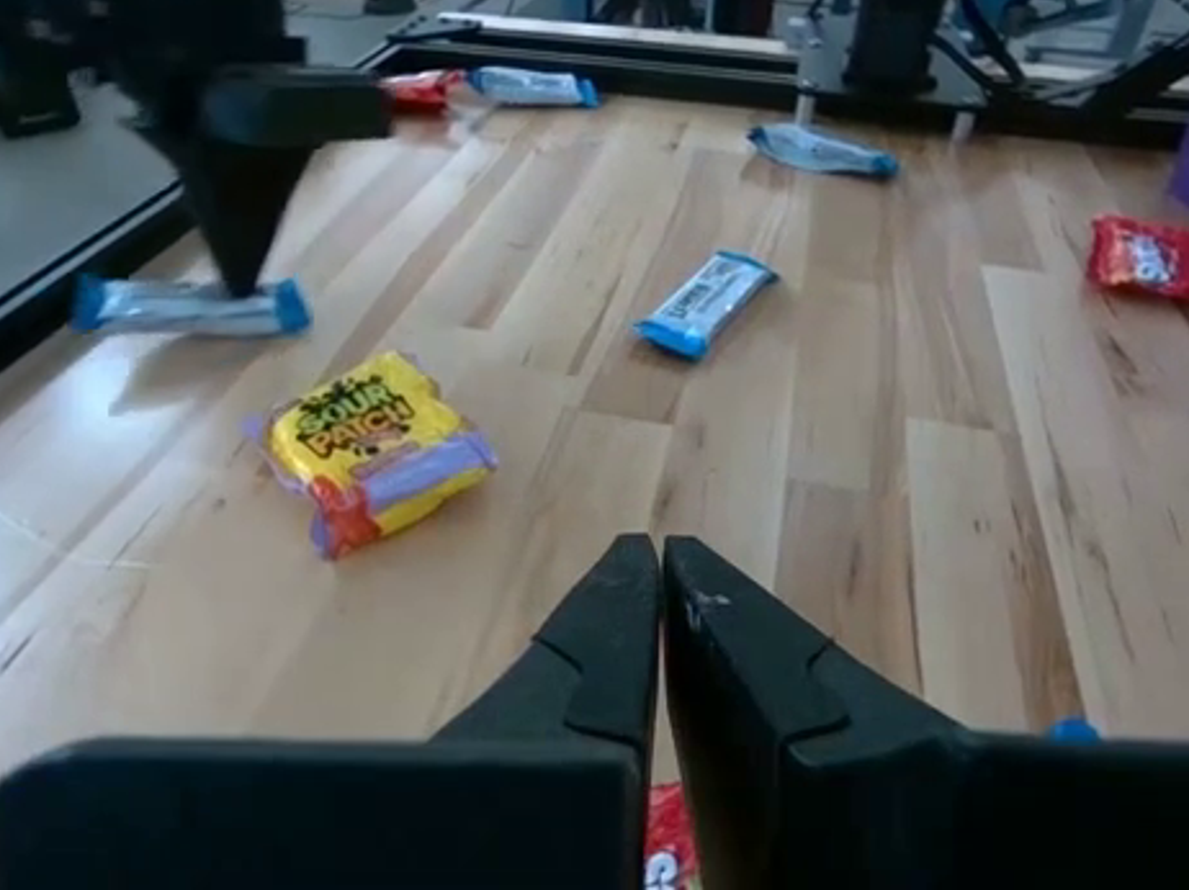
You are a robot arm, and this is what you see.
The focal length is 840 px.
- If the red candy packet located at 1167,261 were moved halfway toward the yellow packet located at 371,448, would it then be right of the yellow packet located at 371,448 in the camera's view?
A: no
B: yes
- B
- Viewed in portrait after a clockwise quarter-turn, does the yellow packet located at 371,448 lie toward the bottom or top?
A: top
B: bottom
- A
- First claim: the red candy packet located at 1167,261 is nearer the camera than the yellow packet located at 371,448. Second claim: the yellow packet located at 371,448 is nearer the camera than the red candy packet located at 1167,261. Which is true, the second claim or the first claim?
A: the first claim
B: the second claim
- B
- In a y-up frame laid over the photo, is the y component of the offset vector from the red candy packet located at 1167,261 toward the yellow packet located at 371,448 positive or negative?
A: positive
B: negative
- B
